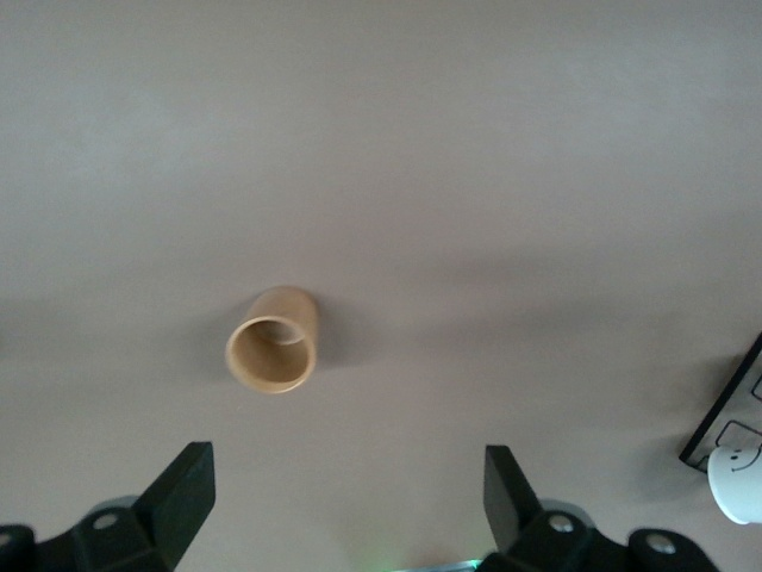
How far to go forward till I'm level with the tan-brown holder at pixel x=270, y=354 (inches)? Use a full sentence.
Measured along the approach axis, the fingertips are short of the tan-brown holder at pixel x=270, y=354 by 13.9 inches.
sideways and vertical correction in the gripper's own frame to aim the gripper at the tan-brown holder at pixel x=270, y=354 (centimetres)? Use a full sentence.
In gripper coordinates, pointing the fingers straight at the tan-brown holder at pixel x=270, y=354 calls for a shift of 11.3 centimetres to the left and 5.7 centimetres down.
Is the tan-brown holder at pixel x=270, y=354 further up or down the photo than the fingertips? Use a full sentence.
The tan-brown holder at pixel x=270, y=354 is further up in the photo.
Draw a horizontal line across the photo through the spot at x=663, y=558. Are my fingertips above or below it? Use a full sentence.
The fingertips appear above the spot at x=663, y=558 in the photo.
